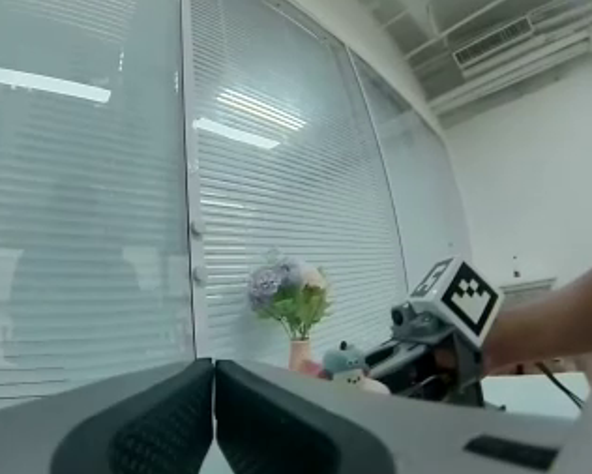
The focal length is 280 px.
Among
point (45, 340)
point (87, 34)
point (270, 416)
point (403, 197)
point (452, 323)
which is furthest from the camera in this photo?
point (403, 197)

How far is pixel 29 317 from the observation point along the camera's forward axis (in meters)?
0.30

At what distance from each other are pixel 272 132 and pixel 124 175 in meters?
0.49

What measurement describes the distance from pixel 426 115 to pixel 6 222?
3126 mm

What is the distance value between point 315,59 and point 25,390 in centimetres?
151.8

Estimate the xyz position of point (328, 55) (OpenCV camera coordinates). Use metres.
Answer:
(0.212, -0.930, 1.341)

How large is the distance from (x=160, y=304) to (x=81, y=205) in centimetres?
23.8

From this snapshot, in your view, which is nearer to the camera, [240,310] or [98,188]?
[98,188]

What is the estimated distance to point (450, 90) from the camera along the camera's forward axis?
284.4 cm

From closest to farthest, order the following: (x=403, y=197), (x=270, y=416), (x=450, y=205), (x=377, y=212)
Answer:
1. (x=270, y=416)
2. (x=377, y=212)
3. (x=403, y=197)
4. (x=450, y=205)

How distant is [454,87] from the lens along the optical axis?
9.290 ft

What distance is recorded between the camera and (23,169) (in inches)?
12.68

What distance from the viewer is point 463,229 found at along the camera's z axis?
8.732 feet

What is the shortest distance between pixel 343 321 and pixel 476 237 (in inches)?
97.51

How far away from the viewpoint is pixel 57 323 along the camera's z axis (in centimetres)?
33.8

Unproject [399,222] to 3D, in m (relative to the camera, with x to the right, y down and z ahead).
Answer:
(0.524, -0.072, 1.450)

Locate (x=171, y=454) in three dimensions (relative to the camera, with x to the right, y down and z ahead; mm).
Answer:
(-36, 73, 74)

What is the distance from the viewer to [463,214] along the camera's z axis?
2.83m

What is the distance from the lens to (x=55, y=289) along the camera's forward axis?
1.130 ft

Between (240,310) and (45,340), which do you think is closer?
(45,340)

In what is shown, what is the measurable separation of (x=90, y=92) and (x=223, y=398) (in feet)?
2.03

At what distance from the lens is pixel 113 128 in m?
0.46

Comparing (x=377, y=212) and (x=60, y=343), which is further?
(x=377, y=212)
